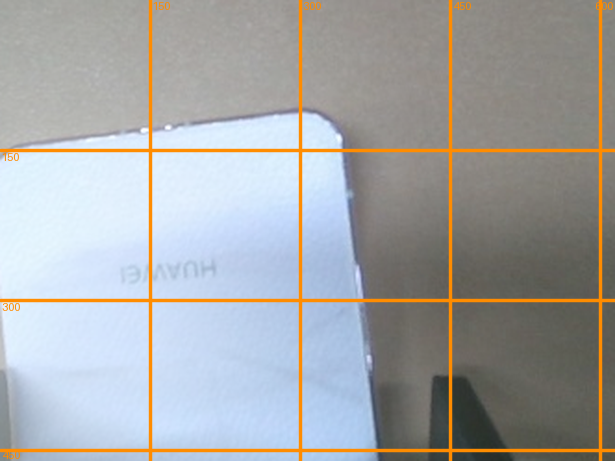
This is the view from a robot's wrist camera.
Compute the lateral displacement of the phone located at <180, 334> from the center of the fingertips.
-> Left: 0.8 cm.
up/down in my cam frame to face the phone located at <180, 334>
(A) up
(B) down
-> (A) up
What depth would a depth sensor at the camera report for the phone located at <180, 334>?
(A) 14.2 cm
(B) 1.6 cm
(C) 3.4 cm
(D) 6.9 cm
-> (A) 14.2 cm
